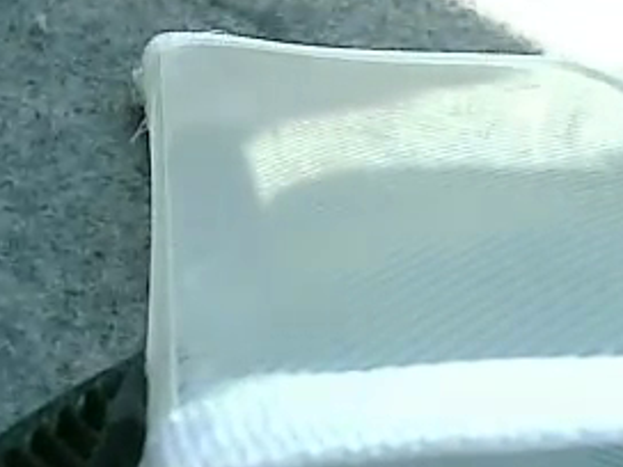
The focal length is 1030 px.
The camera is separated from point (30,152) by 11.1 inches.
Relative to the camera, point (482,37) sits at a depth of 12.1 inches.
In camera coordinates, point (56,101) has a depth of 11.2 inches.
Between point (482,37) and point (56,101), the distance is 4.9 inches.
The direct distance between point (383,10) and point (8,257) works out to 5.1 inches.
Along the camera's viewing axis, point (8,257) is 10.7 inches out.
